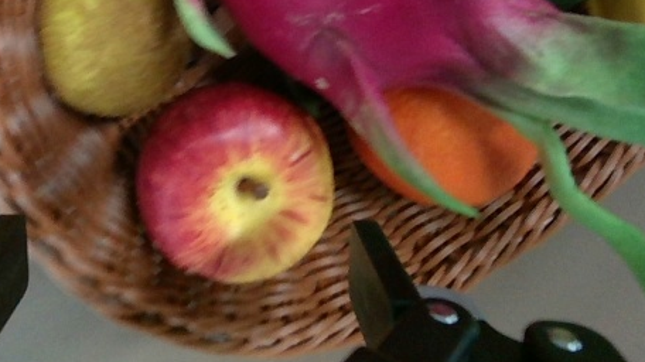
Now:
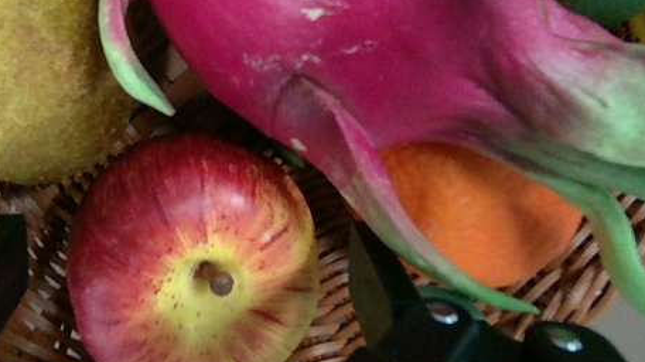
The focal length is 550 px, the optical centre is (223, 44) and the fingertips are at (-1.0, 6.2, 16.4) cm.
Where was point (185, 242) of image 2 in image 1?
[233, 158]
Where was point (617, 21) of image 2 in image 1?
[572, 2]
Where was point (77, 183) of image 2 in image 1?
[143, 117]
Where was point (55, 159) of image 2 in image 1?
[133, 95]
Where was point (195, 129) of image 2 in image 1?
[237, 79]
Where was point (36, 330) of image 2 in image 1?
[112, 225]
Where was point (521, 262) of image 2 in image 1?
[488, 184]
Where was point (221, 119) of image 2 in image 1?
[257, 71]
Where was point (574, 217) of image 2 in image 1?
[530, 152]
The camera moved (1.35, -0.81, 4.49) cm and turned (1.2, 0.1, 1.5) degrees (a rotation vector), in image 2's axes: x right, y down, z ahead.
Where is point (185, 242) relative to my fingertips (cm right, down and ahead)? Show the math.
Match in image 1: (233, 158)
Lens distortion: small
Without the rotation = (233, 158) rotated by (-1.2, -0.1, -1.5) degrees = (235, 170)
Disparity in y = 170 − 242 = -72 px
Pixels from centre = 170 − 44 = 126 px
Depth = (focal length × move down − pixels from centre × move ahead) ÷ disparity = (550 × (-0.81) − 126 × 4.49) ÷ (-72) = (-445.5 − 565.74) ÷ (-72) = -1011.24 ÷ (-72) = 14.0 cm
Right of the camera = (x − centre x) × depth ÷ focal length = (185 − 223) × 14.0 ÷ 550 = -1.0 cm
Down from the camera = (y − centre y) × depth ÷ focal length = (242 − 44) × 14.0 ÷ 550 = 5.0 cm
Offset = (right, down, depth) − fingertips = (-1.0, 5.0, 14.0) − (-1.0, 6.2, 16.4) = (0.0, -1.2, -2.4) cm
Between the fingers? maybe
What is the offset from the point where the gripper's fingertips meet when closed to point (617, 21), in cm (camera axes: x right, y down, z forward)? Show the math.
Match in image 1: (572, 2)
Lens distortion: small
Without the rotation = (572, 2) rotated by (-1.2, -0.1, -1.5) degrees = (569, 5)
Disparity in x = 569 − 617 = -48 px
Pixels from centre = 569 − 223 = 346 px
Depth = (focal length × move right − pixels from centre × move ahead) ÷ disparity = (550 × 1.35 − 346 × 4.49) ÷ (-48) = (742.5 − 1553.54) ÷ (-48) = -811.04 ÷ (-48) = 16.9 cm
Right of the camera ≈ 12.3 cm
Down from the camera ≈ -0.7 cm
Offset = (right, down, depth) − fingertips = (12.3, -0.7, 16.9) − (-1.0, 6.2, 16.4) = (13.3, -6.9, 0.5) cm
Between the fingers? no
